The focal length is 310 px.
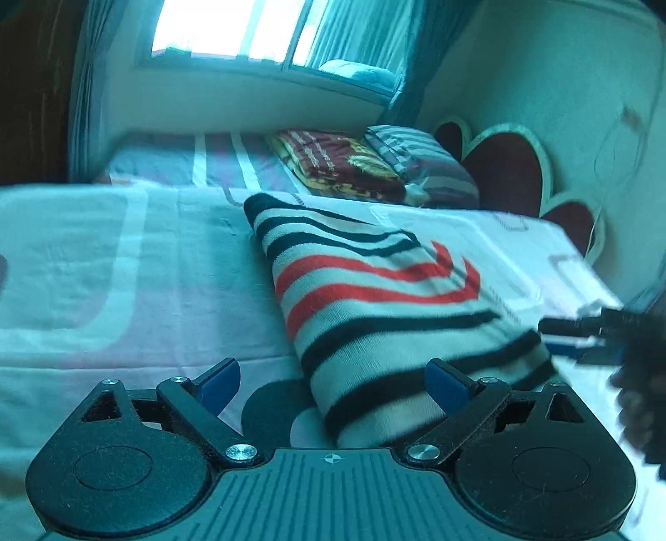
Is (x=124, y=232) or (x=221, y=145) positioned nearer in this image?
(x=124, y=232)

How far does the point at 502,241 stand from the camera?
2.086ft

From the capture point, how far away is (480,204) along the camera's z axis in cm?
172.3

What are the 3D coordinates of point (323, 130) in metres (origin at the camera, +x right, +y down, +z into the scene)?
(-0.048, -0.916, 1.674)

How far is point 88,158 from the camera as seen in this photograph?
1072 mm

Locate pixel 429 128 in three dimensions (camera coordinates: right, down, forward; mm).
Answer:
(720, -1153, 1995)

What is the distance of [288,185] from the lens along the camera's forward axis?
4.089 feet

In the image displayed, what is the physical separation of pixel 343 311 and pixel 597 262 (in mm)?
1606

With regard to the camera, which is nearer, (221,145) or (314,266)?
(314,266)

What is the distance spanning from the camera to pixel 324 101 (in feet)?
5.490

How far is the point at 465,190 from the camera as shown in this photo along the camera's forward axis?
155.3 cm

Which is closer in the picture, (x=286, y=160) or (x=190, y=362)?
(x=190, y=362)

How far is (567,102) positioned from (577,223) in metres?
0.700

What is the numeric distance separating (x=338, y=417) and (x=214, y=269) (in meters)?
0.194

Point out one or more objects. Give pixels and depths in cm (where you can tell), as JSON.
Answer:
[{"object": "window", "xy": [233, 29]}, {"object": "striped garment", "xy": [374, 299], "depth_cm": 23.6}, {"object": "bed", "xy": [124, 270], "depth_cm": 25.9}]

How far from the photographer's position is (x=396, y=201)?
1.477 meters

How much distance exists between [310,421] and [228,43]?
1.908m

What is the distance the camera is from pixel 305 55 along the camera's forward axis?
7.467ft
